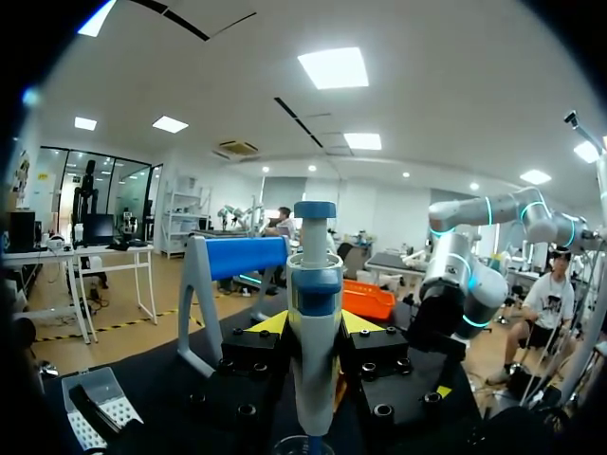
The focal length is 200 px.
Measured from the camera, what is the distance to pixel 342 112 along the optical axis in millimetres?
2360

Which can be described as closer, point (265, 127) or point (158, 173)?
point (265, 127)

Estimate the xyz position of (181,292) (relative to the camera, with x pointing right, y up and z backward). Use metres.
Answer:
(-0.231, -0.097, -0.289)

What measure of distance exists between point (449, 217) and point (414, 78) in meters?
1.786

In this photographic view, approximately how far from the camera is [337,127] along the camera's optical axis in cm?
283.0

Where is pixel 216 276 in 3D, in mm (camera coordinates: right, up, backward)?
(-159, -64, -300)

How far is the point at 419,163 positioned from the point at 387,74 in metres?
2.524

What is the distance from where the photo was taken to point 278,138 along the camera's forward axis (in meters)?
3.500

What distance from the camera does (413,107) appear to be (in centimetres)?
187.1

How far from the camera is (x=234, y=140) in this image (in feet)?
11.711

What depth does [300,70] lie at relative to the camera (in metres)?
1.550

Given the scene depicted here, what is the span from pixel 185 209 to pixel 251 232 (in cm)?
241.0

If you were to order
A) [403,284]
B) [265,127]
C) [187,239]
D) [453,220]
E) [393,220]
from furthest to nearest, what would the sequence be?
1. [393,220]
2. [187,239]
3. [403,284]
4. [265,127]
5. [453,220]

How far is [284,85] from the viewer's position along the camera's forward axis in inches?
72.21

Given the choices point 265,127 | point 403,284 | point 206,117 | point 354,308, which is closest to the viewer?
point 354,308

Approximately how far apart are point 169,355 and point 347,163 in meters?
4.555

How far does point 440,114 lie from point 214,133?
3.735 m

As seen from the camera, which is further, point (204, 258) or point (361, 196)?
point (361, 196)

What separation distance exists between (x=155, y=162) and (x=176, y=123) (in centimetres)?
231.1

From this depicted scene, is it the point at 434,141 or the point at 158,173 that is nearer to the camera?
the point at 434,141

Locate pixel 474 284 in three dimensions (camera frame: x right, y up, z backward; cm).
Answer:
(32.0, -9.4, -29.8)

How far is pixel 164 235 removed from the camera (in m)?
3.634

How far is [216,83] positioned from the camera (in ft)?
5.483
